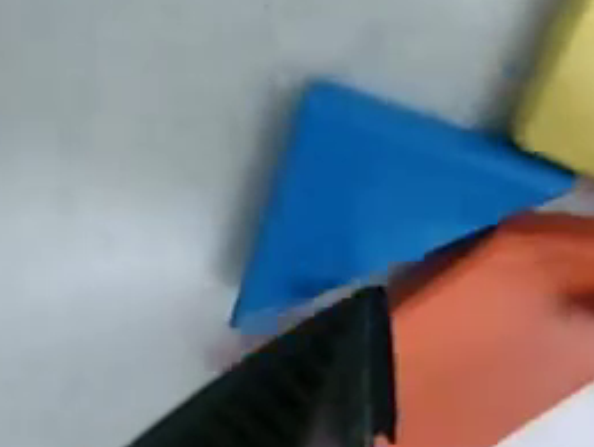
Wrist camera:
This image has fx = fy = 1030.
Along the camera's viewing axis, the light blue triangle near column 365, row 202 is 12.4 centimetres out.
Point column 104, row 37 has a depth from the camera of 12.9 centimetres.
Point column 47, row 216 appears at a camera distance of 14.0 centimetres.
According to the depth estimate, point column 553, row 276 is 12.3 centimetres from the camera.
